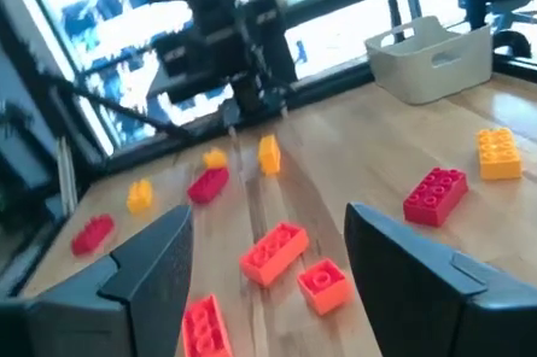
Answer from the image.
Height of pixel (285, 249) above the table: 0.019 metres.
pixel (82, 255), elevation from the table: 0.000 metres.
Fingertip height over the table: 0.185 metres.
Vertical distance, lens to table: 0.245 metres.
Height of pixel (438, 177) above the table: 0.017 metres.
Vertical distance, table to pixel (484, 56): 0.038 metres.
